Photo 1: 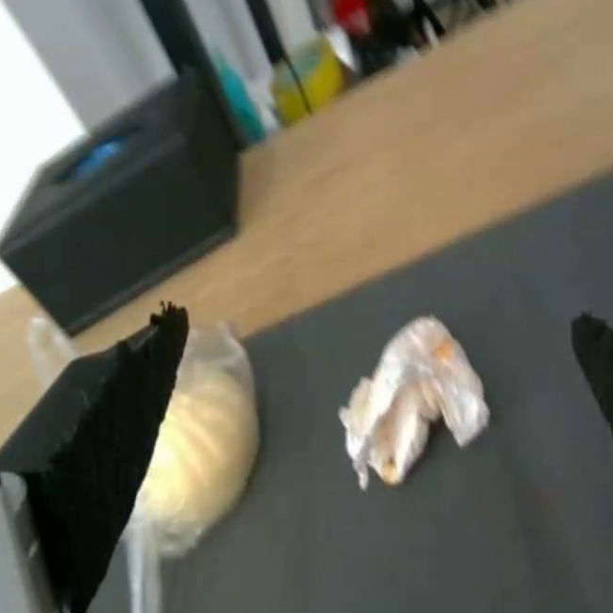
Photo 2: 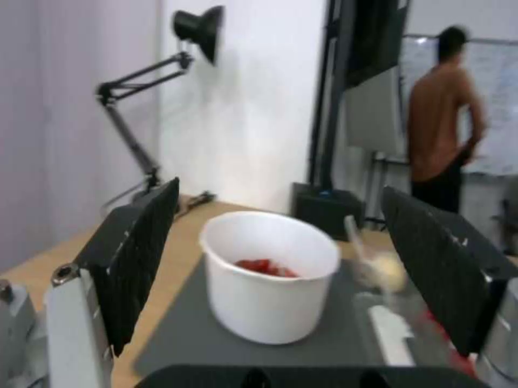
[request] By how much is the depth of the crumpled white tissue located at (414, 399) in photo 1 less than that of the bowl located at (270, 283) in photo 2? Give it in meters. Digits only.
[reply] 0.117
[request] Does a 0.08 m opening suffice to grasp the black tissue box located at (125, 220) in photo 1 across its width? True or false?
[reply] False.
